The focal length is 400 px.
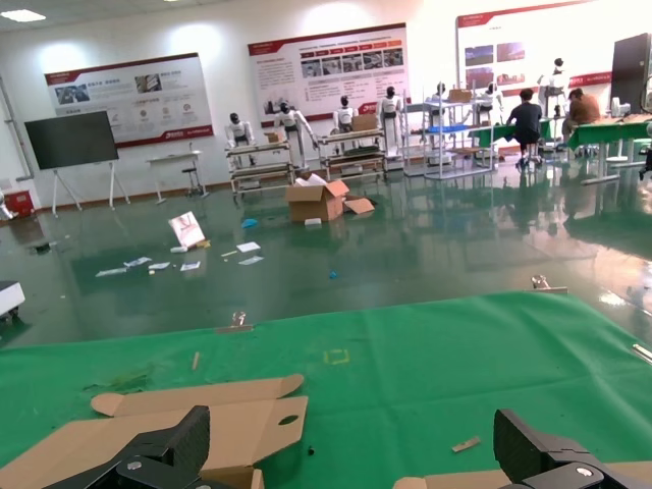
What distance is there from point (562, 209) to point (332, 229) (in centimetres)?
230.1

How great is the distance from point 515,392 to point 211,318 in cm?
231.0

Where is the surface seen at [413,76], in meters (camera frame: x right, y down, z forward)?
(1.230, -2.466, 5.762)

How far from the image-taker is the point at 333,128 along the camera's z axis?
5.86m

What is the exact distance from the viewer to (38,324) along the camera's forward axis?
2.70 meters

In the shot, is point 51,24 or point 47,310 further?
point 51,24

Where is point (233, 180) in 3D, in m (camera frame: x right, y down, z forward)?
(-1.367, -0.959, 5.787)

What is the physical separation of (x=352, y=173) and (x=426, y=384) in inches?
233.96

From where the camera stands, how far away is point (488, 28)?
5.64m

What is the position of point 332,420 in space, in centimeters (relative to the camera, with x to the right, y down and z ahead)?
(0.6, 21.8, 50.0)

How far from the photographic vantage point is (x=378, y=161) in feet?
19.65

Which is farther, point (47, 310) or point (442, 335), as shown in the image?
point (47, 310)

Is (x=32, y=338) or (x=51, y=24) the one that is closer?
(x=32, y=338)

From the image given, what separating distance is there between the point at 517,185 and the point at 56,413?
531.8 cm

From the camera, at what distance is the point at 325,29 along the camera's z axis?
18.480 ft

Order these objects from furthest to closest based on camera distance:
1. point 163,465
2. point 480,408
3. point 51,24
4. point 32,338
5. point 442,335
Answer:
point 51,24 > point 32,338 > point 442,335 > point 480,408 > point 163,465

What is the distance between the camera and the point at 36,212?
6115mm

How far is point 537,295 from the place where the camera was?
731 millimetres

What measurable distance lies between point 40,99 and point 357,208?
4996 millimetres

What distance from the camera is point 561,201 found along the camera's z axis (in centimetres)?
415.3

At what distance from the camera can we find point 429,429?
1.524ft

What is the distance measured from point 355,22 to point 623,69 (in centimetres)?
358.8

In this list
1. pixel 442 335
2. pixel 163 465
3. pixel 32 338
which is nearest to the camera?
pixel 163 465
